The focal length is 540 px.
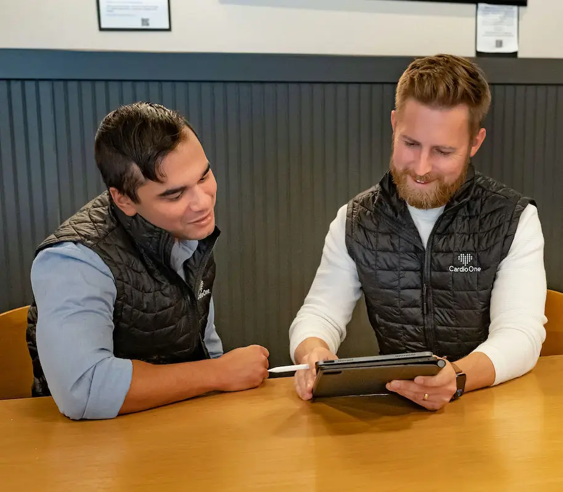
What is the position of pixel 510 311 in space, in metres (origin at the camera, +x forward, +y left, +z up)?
(1.38, -0.58, -0.17)

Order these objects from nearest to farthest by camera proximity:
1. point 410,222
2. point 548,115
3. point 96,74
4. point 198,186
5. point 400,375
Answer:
point 400,375 < point 198,186 < point 410,222 < point 96,74 < point 548,115

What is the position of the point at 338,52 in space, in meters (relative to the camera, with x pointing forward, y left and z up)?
(2.18, -0.23, 0.78)

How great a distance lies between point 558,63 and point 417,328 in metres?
1.47

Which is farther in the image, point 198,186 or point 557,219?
point 557,219

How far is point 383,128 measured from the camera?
2.26 metres

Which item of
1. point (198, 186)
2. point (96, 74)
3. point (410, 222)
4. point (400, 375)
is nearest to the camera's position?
point (400, 375)

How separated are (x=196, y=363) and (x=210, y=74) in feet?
4.18

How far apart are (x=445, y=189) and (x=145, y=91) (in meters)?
1.20

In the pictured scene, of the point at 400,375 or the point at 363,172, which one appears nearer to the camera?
the point at 400,375

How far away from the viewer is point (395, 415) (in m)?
1.08

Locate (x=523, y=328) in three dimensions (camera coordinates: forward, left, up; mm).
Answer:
(1324, -590, -202)

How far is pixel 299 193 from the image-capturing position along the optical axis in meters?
2.23

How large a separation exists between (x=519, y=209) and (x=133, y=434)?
1.14 meters

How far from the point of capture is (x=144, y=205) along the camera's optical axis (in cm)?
126

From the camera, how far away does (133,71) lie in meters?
2.02

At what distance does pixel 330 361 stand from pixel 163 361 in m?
0.56

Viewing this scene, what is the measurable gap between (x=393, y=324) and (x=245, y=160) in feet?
3.08

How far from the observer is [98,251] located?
1185mm

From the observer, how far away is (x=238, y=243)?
222 centimetres

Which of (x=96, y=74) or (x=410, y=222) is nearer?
(x=410, y=222)

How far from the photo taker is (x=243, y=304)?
2.25 meters

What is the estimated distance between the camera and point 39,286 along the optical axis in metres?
1.13
